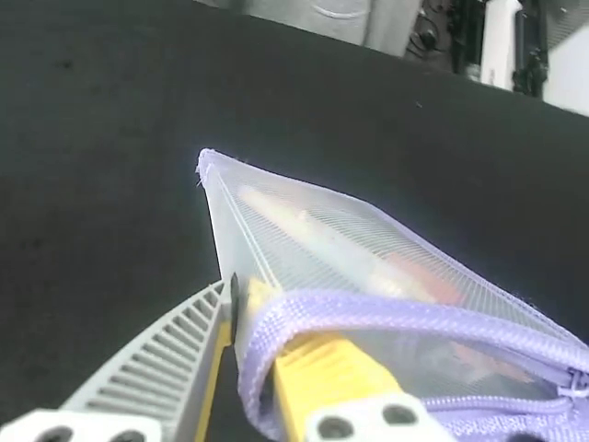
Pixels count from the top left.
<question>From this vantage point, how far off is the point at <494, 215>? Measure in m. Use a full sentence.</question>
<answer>The point at <494, 215> is at a depth of 0.351 m.</answer>
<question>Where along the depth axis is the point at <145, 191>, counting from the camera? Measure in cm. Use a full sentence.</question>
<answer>The camera is separated from the point at <145, 191> by 31.0 cm.</answer>
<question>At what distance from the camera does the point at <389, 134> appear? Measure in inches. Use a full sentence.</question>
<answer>The estimated depth of the point at <389, 134> from the camera is 13.8 in.</answer>
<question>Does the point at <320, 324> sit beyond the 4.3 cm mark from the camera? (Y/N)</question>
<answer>Y</answer>
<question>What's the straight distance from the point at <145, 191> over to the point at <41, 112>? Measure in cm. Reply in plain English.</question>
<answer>Straight-line distance, the point at <145, 191> to the point at <41, 112>: 9.5 cm.</answer>
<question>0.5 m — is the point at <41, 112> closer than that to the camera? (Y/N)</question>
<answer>Y</answer>
